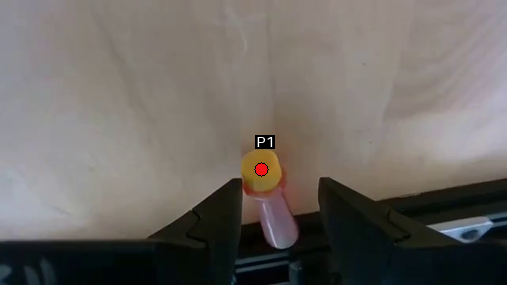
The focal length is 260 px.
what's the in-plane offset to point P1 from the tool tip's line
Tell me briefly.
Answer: Shift it 0.8 cm left and 0.7 cm up.
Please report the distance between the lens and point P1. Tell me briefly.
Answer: About 10.9 cm.
